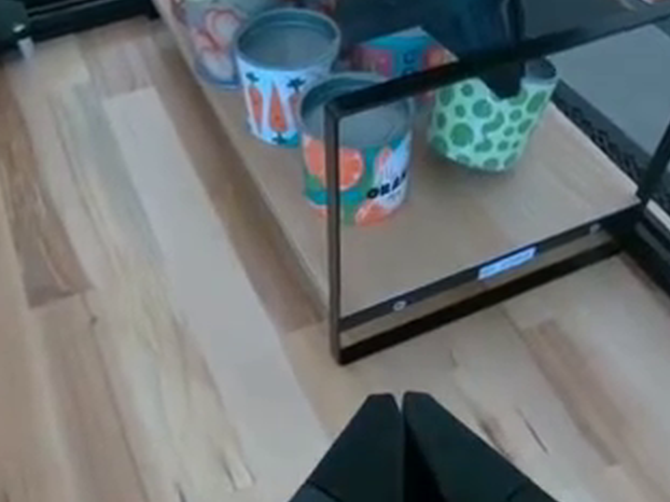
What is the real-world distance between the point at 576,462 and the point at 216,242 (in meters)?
0.256

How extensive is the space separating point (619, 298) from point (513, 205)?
8.8cm

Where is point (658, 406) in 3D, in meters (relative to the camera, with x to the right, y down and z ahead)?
(0.176, 0.085, 0.378)

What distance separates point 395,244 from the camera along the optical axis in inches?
15.68

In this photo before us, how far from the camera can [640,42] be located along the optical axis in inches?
81.15

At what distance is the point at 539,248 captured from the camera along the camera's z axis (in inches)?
15.81

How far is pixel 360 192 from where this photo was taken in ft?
1.280

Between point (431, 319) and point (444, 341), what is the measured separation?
0.052ft

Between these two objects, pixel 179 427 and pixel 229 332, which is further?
pixel 229 332

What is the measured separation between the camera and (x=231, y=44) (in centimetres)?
46.9

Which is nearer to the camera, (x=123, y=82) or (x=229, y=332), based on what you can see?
(x=229, y=332)

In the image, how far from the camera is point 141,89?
57.2 centimetres

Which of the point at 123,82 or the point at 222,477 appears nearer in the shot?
the point at 222,477

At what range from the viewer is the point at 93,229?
0.470 metres

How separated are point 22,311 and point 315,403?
0.193m

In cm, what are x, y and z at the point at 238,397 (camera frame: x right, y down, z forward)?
(-5.4, 8.2, 38.5)

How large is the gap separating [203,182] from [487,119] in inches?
8.18

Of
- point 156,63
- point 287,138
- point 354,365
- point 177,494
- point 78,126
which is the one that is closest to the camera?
point 177,494

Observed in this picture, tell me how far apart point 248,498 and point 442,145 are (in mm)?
229

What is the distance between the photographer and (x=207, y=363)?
15.74 inches

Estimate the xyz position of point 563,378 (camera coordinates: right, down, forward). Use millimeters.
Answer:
(128, 72, 391)

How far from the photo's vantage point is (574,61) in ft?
6.529

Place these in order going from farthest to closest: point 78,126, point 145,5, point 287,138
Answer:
point 145,5, point 78,126, point 287,138
